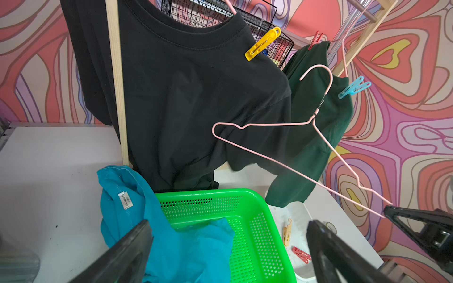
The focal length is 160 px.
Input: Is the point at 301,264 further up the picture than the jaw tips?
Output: no
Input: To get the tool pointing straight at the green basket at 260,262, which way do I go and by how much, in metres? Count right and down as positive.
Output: [+0.089, +0.382]
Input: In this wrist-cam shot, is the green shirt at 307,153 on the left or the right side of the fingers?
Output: right
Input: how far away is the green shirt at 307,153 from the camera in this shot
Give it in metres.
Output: 0.383
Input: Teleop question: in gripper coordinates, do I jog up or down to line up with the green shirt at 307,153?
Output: down
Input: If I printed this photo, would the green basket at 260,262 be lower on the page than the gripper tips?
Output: yes
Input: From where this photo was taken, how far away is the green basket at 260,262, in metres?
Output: 0.426
